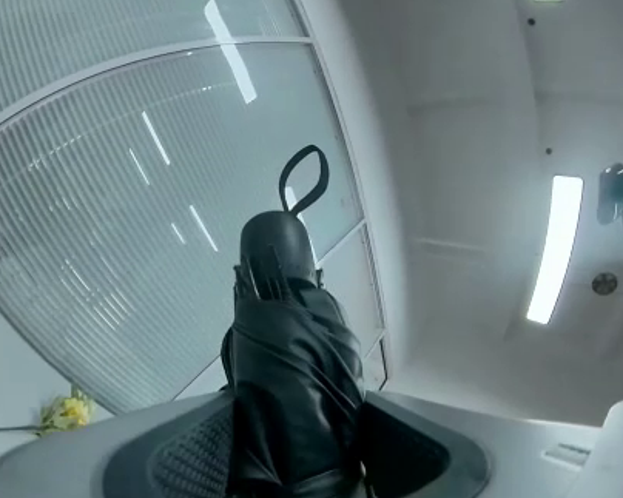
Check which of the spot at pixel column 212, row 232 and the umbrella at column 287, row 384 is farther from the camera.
The spot at pixel column 212, row 232
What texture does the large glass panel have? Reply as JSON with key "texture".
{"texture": "ribbed"}
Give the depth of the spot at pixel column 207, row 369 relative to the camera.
81.5 cm
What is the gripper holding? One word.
umbrella
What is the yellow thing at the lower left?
yellow flowers
